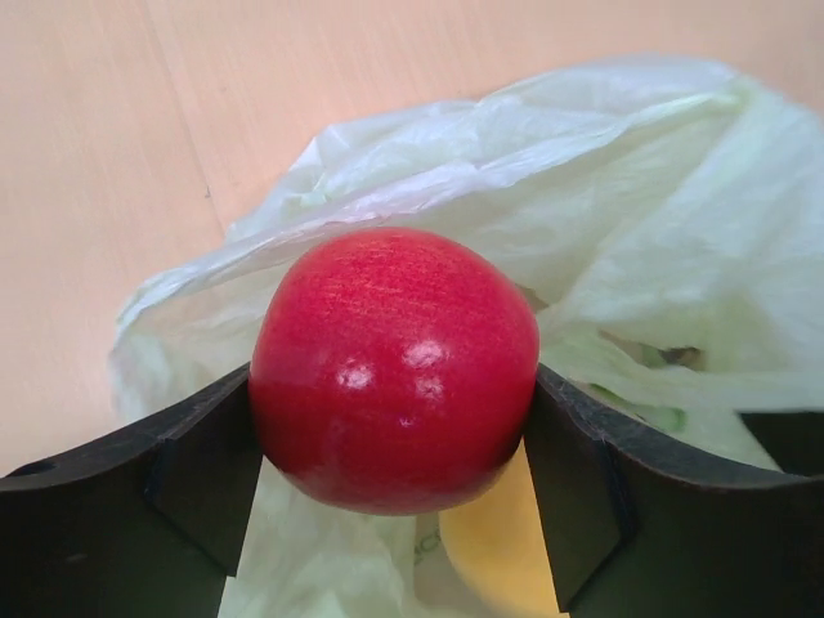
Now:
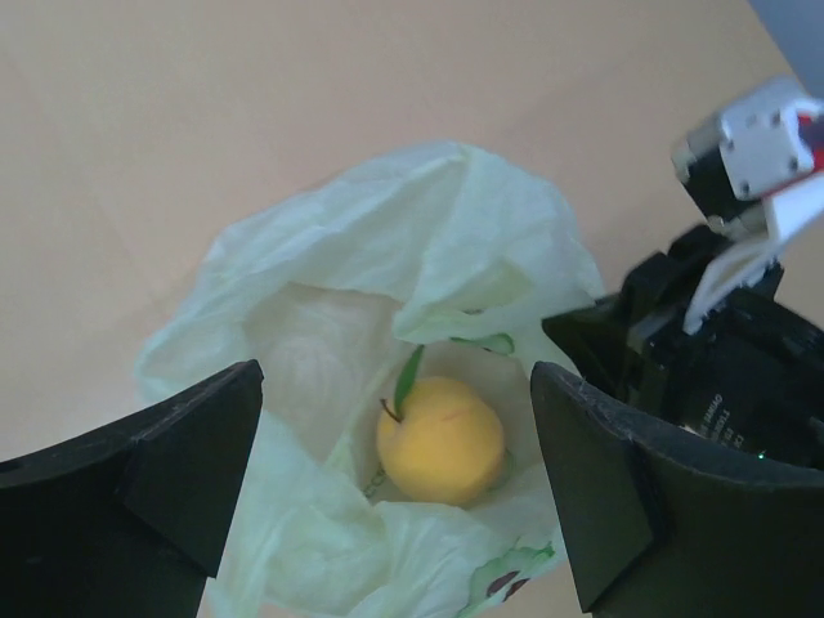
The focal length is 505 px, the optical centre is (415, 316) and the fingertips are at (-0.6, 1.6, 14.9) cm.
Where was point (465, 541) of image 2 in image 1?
out of view
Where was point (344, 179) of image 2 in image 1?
[517, 93]
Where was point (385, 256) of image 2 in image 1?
[544, 234]
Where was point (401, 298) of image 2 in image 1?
[546, 297]
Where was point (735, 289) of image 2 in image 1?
out of view
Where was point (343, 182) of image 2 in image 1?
[514, 98]
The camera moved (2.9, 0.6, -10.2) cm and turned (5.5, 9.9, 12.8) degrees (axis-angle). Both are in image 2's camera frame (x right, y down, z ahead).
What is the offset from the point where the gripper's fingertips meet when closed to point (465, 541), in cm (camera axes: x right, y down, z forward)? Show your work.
Match in image 1: out of view, so can't triangulate
Estimated depth ≈ 25.2 cm
Right of the camera = (x - centre x) × depth / focal length = (465 - 415) × 25.2 / 505 = 2.5 cm
Down from the camera = (y - centre y) × depth / focal length = (541 - 316) × 25.2 / 505 = 11.2 cm
Offset = (right, down, depth) - fingertips = (2.5, 11.2, 25.2) - (-0.6, 1.6, 14.9) = (3.1, 9.6, 10.3) cm
Would closing now pinch that exact spot? no
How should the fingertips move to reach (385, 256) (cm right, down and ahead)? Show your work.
Match in image 1: (544, 234)
Lens distortion: small
Without the rotation = (544, 234) rotated by (-5.5, -9.9, -12.8) degrees = (439, 268)
Disparity in x = 439 - 385 = 54 px
Pixels from centre = 439 - 415 = 24 px
Depth = (focal length × move right - pixels from centre × move ahead) / disparity = (505 × 2.9 - 24 × (-10.2)) / 54 = (1464.5 - (-244.8)) / 54 = 1709.3 / 54 = 31.7 cm
Right of the camera = (x - centre x) × depth / focal length = (385 - 415) × 31.7 / 505 = -1.9 cm
Down from the camera = (y - centre y) × depth / focal length = (256 - 316) × 31.7 / 505 = -3.8 cm
Offset = (right, down, depth) - fingertips = (-1.9, -3.8, 31.7) - (-0.6, 1.6, 14.9) = (-1.3, -5.4, 16.8) cm
Would closing now pinch that exact spot? no
